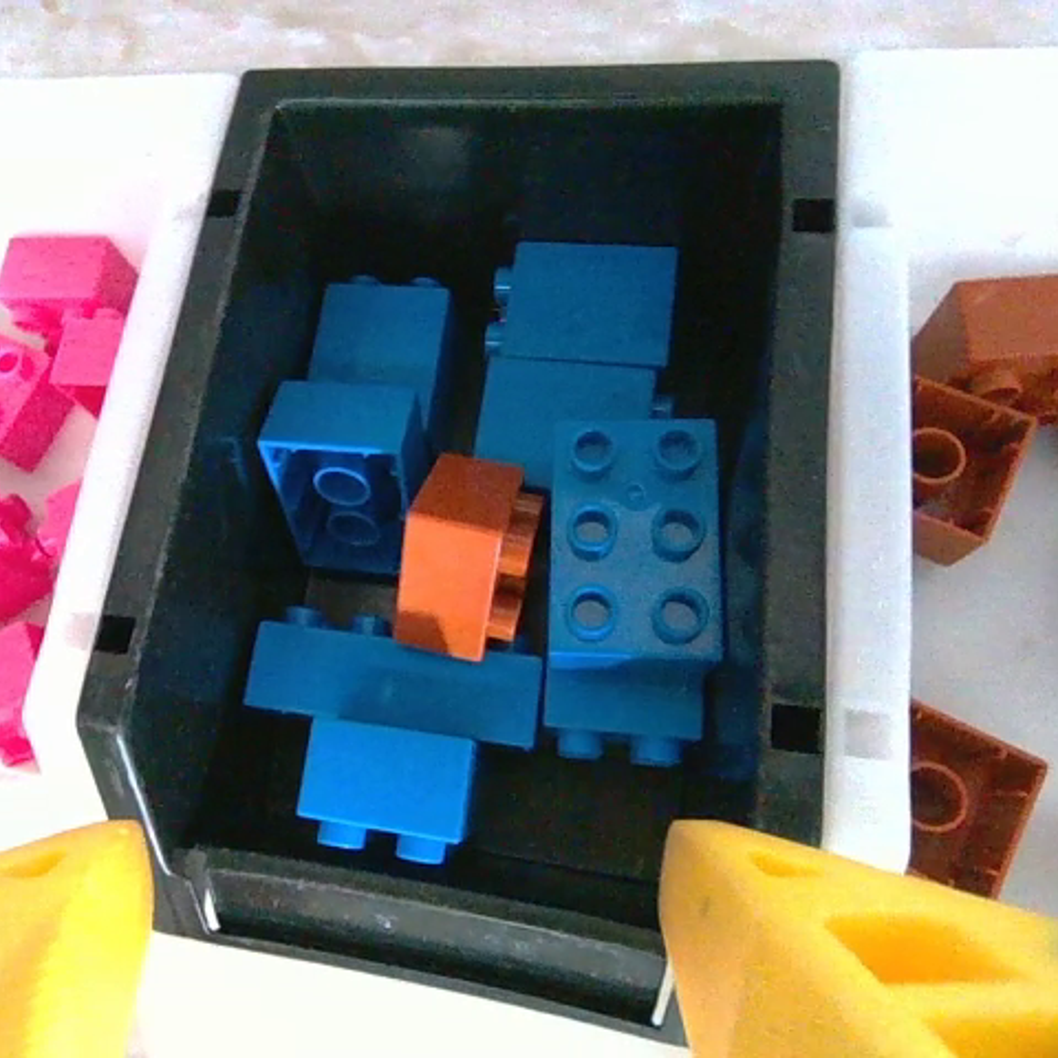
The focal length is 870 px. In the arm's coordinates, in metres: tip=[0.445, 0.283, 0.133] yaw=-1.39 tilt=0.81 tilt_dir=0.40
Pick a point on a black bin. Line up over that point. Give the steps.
Black bin: at (170, 728)
Going straight down, the gripper lands at: (499, 851)
Gap right in the image ~ -0.057 m
Gap up in the image ~ 0.023 m
Image right, in the arm's axes = (cos(yaw), sin(yaw)) = (cos(-1.39), sin(-1.39)) = (0.180, -0.984)
Image up, in the arm's axes = (-sin(yaw), cos(yaw)) = (0.984, 0.180)
Move = gap right * image right + gap up * image up = -0.057 * (0.180, -0.984) + 0.023 * (0.984, 0.180) = (0.012, 0.060) m
Goal = tip + move = (0.445, 0.283) + (0.012, 0.060) = (0.457, 0.343) m
Length of the move = sqrt(0.012**2 + 0.060**2) = 0.061 m
Lined up already (within 0.02 m)? 0.061 >= 0.02, so no
